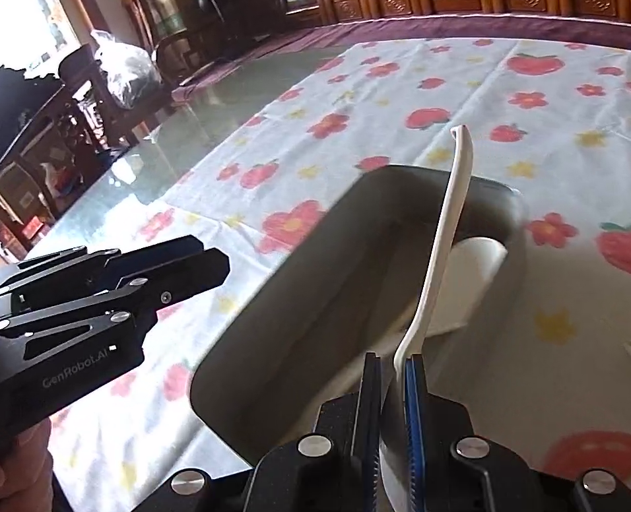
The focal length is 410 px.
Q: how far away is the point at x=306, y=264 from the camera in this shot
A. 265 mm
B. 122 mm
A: A
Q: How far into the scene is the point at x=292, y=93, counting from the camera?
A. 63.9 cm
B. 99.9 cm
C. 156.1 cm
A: A
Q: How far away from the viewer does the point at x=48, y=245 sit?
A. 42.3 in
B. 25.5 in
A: B
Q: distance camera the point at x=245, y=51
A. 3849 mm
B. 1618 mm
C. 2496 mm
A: B
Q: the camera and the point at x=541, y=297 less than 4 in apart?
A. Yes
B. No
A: B
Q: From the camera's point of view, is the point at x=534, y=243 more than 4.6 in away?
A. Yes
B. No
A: A
